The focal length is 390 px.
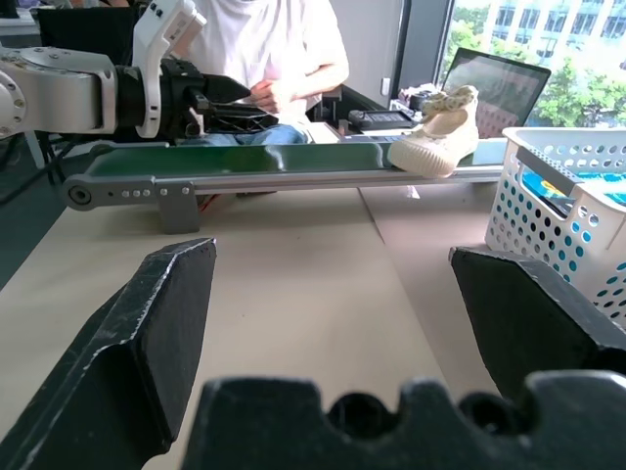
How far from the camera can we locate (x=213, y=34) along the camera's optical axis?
93.1 centimetres

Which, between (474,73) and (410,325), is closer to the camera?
(410,325)

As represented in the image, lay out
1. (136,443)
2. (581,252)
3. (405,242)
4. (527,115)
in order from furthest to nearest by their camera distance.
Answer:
(527,115) > (405,242) > (581,252) > (136,443)

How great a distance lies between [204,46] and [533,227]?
33.94 inches

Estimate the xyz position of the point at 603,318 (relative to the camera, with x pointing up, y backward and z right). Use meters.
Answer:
(-0.014, -0.063, 0.047)

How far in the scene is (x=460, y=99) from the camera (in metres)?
0.399

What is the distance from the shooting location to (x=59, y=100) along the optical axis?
0.976 ft

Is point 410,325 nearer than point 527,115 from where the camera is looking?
Yes

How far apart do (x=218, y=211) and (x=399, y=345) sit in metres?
0.272

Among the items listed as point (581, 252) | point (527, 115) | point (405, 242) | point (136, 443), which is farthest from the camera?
point (527, 115)

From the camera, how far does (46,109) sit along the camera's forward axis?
0.980 feet

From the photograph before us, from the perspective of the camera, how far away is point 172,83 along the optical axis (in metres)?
0.346

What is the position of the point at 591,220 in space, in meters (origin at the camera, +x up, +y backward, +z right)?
(0.008, -0.287, 0.209)

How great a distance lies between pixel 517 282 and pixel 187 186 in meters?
0.342

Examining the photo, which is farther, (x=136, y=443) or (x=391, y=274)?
(x=391, y=274)

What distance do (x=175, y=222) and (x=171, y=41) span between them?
0.580ft

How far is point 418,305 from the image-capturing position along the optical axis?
1.154 feet

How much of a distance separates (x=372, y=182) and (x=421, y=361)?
0.190m

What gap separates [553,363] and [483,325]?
0.89 inches

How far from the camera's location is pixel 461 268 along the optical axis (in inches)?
3.93

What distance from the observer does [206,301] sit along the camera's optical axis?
95 millimetres

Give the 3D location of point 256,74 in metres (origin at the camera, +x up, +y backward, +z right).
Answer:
(0.398, -0.981, -0.136)

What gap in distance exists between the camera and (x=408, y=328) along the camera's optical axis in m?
0.326
